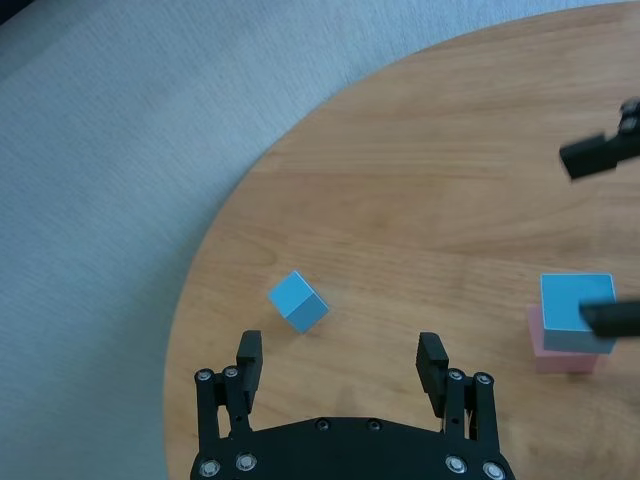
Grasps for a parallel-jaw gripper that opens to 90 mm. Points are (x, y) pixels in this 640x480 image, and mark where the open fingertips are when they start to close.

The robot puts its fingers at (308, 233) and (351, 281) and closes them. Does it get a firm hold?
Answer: No

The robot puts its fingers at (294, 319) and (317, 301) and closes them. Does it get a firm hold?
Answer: No

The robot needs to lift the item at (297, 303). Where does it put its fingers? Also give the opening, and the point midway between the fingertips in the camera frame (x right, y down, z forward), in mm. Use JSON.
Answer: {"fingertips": [[278, 329], [326, 285]], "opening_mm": 52, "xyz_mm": [-10, 51, 317]}

